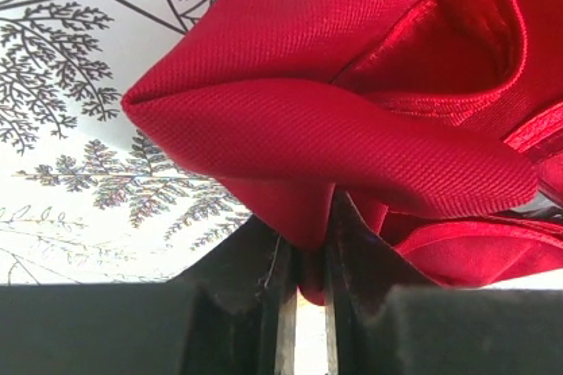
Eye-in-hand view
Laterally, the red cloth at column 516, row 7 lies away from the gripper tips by 4 cm to the right.
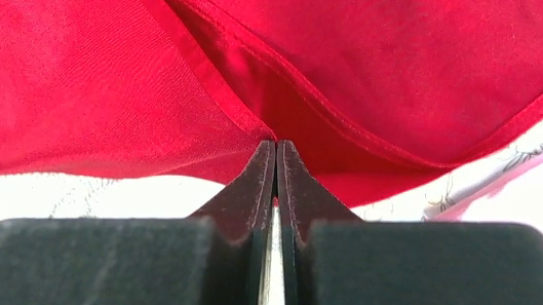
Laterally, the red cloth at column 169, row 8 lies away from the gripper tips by 5 cm to the left.
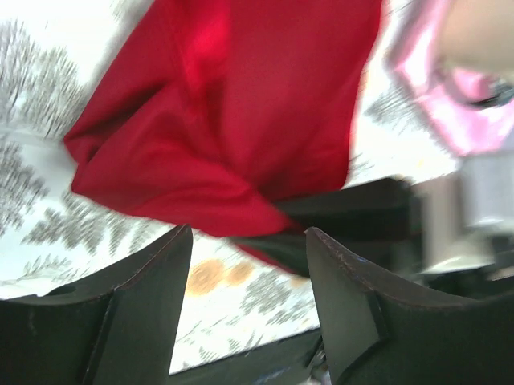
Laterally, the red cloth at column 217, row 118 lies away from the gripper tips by 2 cm to the left.
